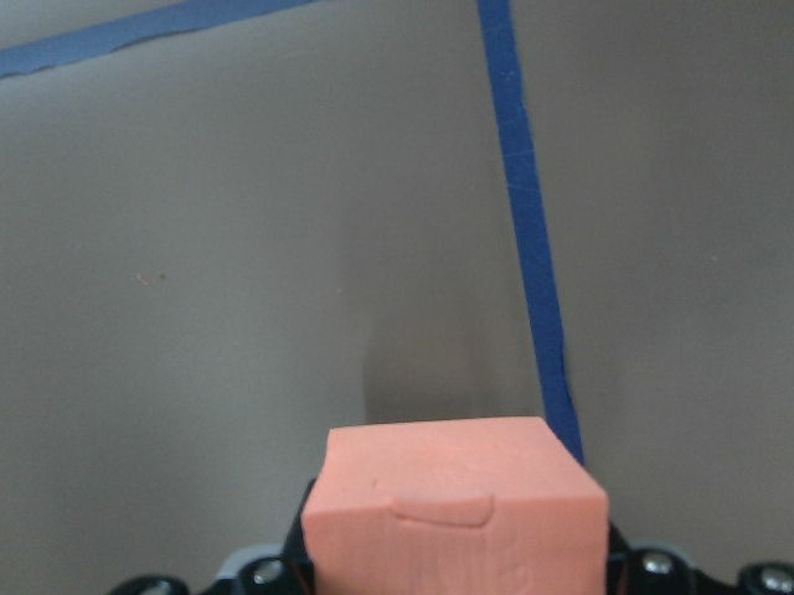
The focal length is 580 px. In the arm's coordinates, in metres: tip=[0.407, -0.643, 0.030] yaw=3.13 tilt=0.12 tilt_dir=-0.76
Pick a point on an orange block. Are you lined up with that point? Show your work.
Orange block: at (462, 507)
Where the gripper would land: (442, 506)
Error right in the image ≈ 0.005 m
Error up in the image ≈ 0.013 m
Image right, in the arm's axes = (cos(yaw), sin(yaw)) = (cos(3.13), sin(3.13)) = (-1.000, 0.012)
Image up, in the arm's axes = (-sin(yaw), cos(yaw)) = (-0.012, -1.000)
Move = error right × image right + error up × image up = 0.005 × (-1.000, 0.012) + 0.013 × (-0.012, -1.000) = (-0.005, -0.013) m
Goal = tip + move = (0.407, -0.643) + (-0.005, -0.013) = (0.402, -0.656) m
Distance to move = √((-0.005)² + (-0.013)²) = 0.014 m
Lined up (within 0.02 m)? 0.014 < 0.02, so yes
